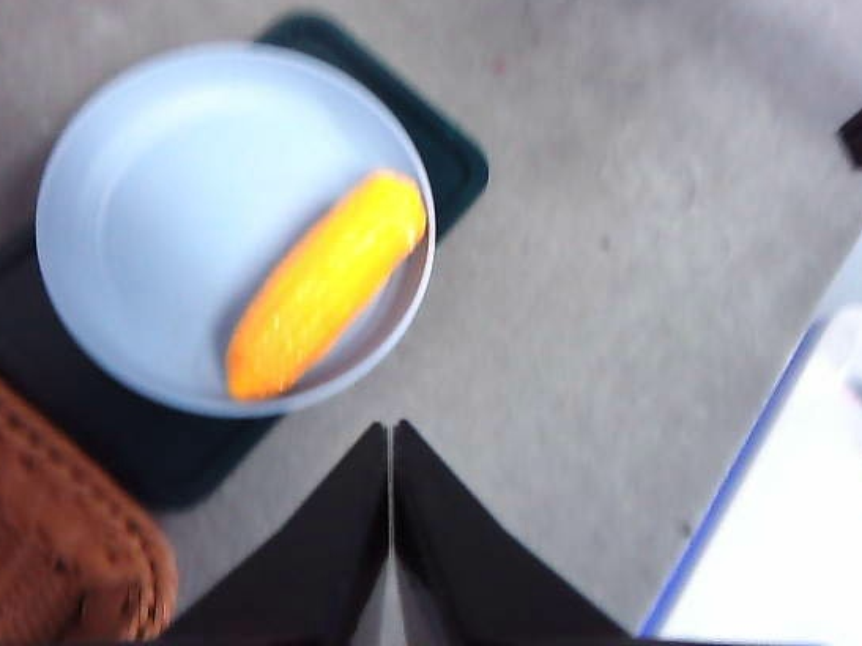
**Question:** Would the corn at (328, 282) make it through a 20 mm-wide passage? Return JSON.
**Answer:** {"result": false}

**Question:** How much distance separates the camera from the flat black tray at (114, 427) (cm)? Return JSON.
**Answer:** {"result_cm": 35.3}

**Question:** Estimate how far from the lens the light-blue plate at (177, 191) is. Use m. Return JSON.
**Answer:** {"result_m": 0.404}

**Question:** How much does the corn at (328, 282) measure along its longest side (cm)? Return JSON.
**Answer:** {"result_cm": 14.3}

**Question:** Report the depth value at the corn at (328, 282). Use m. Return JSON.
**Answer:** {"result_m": 0.352}

